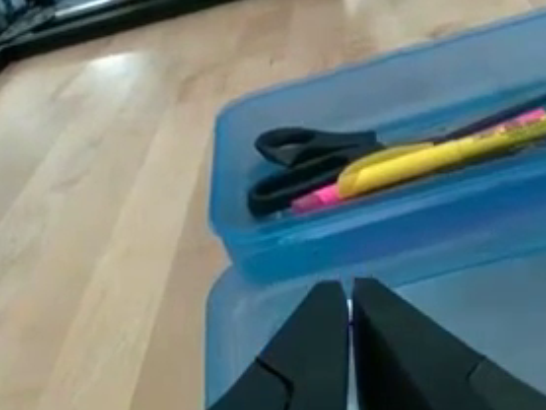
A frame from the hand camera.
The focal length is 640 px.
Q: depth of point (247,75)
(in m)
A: 0.520 m, roughly.
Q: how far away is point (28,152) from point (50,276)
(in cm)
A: Estimated: 19.2 cm.
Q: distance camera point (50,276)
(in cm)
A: The depth is 36.8 cm.
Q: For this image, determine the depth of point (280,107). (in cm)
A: That's 39.4 cm.
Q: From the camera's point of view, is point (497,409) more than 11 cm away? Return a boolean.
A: false
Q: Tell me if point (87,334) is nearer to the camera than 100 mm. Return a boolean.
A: false
